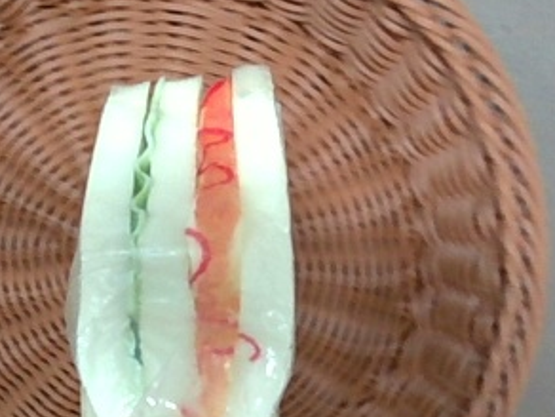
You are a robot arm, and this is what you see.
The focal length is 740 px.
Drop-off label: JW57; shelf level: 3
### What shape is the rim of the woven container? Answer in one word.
Round

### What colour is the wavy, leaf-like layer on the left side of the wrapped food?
Pale green

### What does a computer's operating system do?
It manages the computer's hardware and lets other programs run on it.

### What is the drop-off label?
The drop-off label is JW57.

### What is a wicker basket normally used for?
It is normally used for holding or carrying things such as food.

### Which would the camera see as farther away: the sandwich located at x=185, y=296 or point x=396, y=176?
point x=396, y=176

